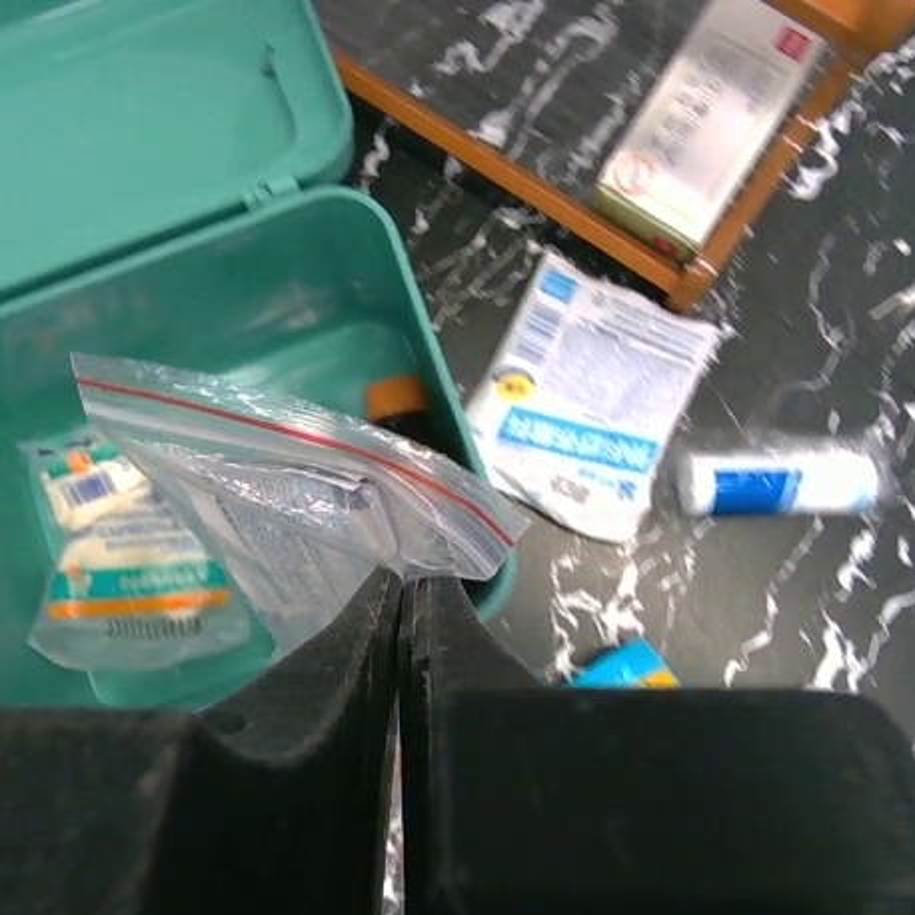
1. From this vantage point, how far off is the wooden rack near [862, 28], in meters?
Depth: 0.228m.
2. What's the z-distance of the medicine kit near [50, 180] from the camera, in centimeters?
The depth is 31.1cm.
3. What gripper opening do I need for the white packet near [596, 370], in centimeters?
Somewhere near 8.8cm.
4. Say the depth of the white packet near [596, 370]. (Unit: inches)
It's roughly 14.3in from the lens.
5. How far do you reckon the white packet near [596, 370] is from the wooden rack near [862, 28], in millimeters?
They're about 166mm apart.
